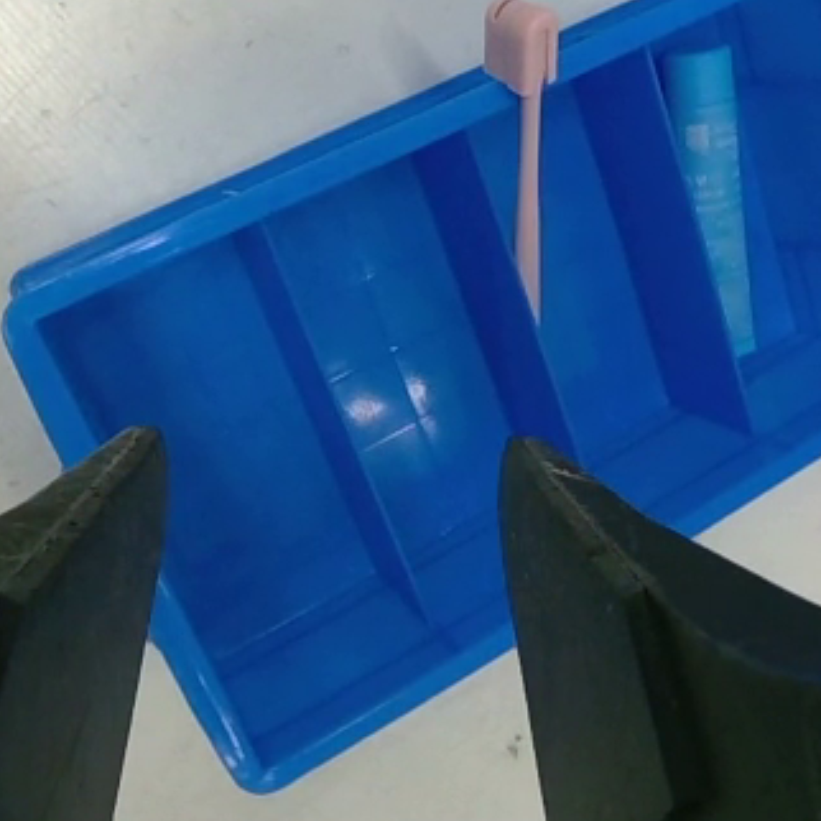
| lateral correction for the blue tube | right |
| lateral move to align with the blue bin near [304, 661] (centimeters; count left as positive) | 1.5 |
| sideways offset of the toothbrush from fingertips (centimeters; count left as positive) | -6.6 |
